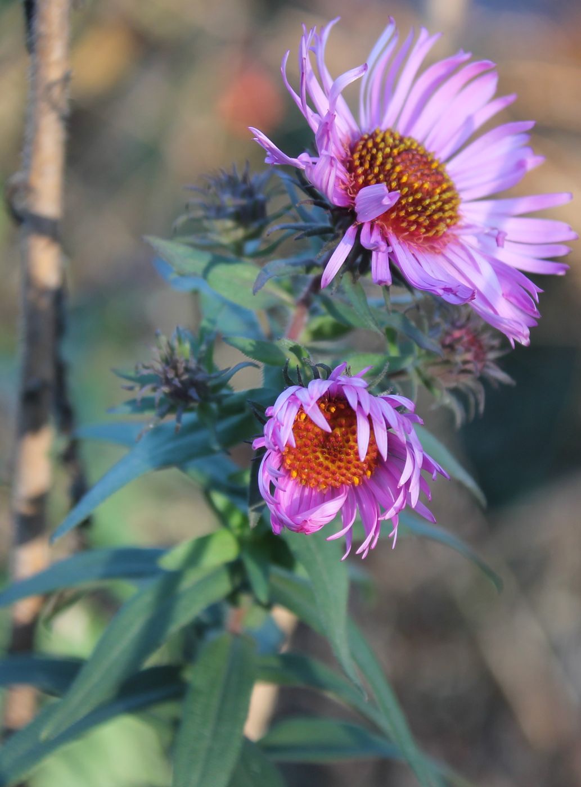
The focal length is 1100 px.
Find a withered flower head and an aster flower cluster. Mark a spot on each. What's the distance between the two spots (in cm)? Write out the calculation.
Withered flower head: at (179, 376), depth ≈ 11.4 cm
Aster flower cluster: at (427, 244), depth ≈ 12.0 cm
Difference in the image plane ≈ 3.0 cm
Depth difference = 12.0 - 11.4 = 0.6 cm
Total distance = √(difference in the image plane² + depth difference²) = √(3.0² + 0.6²) = 3.1 cm
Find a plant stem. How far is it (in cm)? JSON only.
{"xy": [302, 310], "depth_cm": 12.1}
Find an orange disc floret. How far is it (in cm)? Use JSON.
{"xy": [408, 179], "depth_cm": 12.0}
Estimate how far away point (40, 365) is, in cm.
13.2
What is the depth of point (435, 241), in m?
0.121
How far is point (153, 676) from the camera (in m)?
0.130
